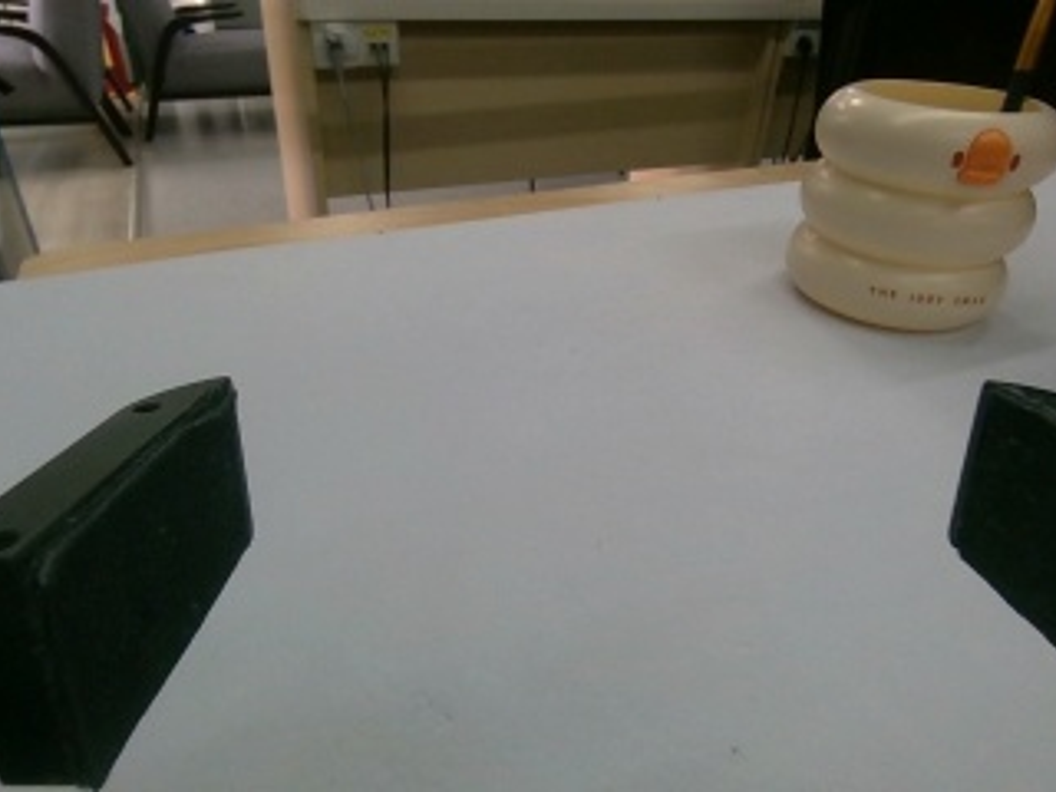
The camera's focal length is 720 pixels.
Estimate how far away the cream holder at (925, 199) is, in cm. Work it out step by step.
Real size ≈ 10.0 cm
Edges: (803, 178), (1032, 229)
Size in the image = √((1032 − 803)² + (229 − 178)²) = 235 px
Distance from the camera = focal length × real size / size in the image = 720 × 10.0 / 235 = 30.6 cm
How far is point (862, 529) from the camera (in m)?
0.22
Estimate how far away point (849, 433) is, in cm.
26.1
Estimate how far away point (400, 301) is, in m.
0.34
